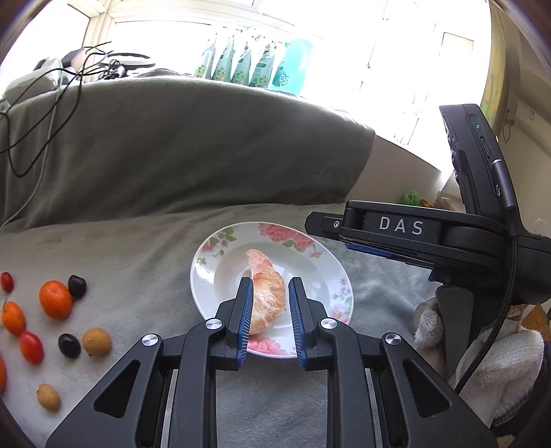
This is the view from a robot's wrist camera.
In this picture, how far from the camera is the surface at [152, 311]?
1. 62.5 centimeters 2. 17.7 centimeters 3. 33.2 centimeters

2.

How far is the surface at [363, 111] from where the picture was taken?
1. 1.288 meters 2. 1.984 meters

1.

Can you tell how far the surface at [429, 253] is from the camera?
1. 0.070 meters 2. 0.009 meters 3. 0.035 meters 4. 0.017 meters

1.

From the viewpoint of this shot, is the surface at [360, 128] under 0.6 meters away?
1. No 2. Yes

2.

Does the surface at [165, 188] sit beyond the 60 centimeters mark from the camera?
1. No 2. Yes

1.

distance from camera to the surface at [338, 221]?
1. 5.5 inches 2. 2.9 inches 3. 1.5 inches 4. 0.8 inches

1.

